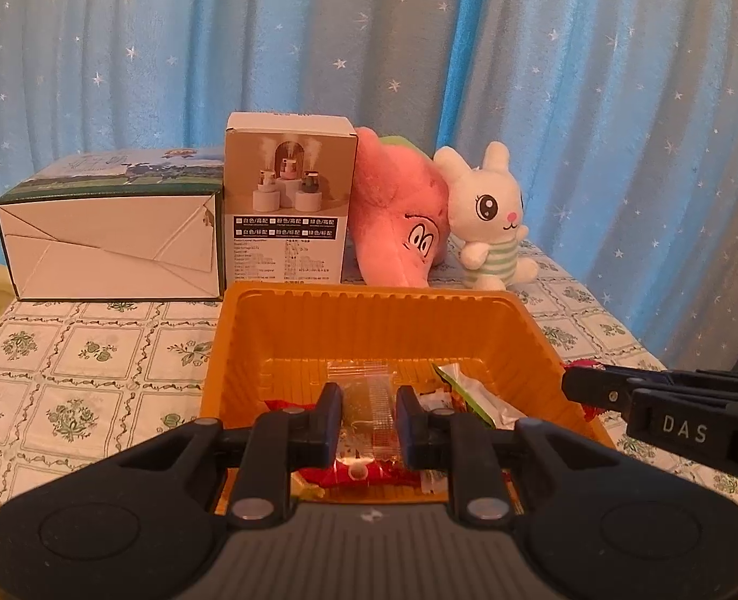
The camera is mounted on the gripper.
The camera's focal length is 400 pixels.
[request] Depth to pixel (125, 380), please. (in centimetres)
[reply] 30.2 centimetres
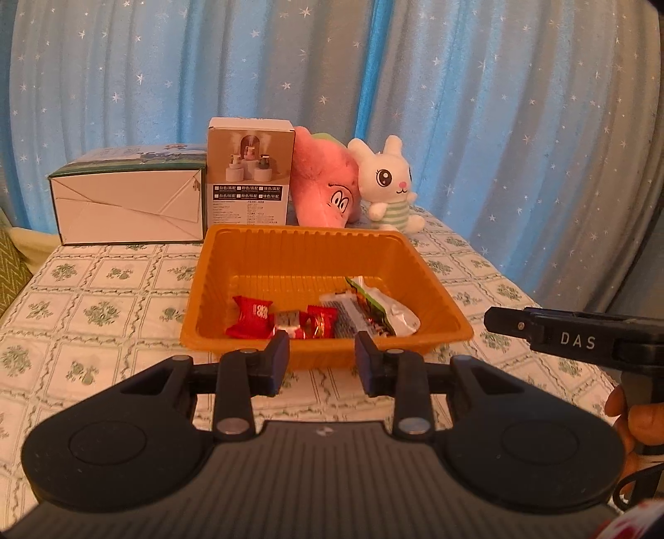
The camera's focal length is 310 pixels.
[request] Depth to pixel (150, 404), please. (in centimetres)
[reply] 6.1 centimetres
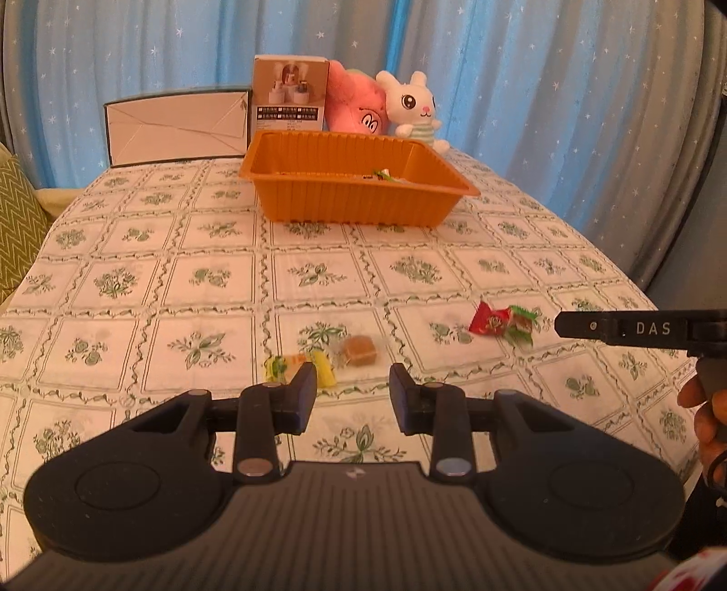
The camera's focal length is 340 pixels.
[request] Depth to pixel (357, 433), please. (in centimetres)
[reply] 20.0 centimetres
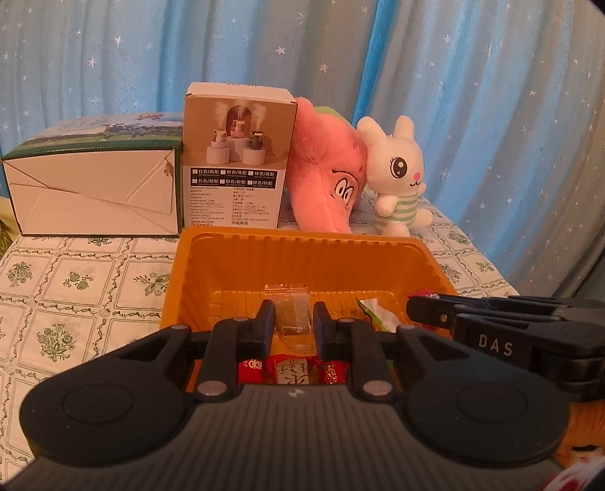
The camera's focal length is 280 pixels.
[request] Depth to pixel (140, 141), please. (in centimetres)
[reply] 28.1 centimetres
